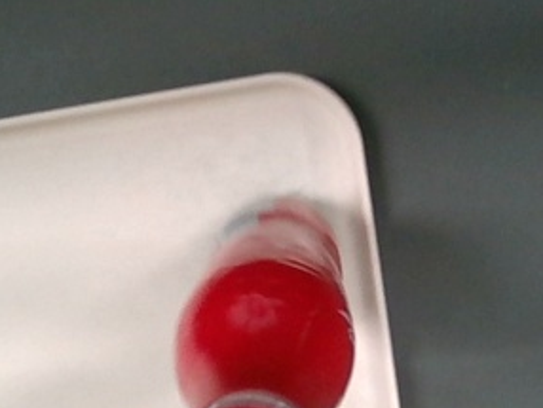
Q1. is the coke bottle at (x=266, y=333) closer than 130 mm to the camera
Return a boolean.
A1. false

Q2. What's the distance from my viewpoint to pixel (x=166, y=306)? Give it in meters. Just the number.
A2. 0.328

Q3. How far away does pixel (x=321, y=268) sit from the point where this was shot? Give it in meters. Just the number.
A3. 0.227

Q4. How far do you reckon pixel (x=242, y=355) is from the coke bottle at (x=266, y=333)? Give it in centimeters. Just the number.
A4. 1.0

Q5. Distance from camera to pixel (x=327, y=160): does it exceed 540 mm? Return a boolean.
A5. false

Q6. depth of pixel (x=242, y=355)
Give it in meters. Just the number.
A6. 0.178

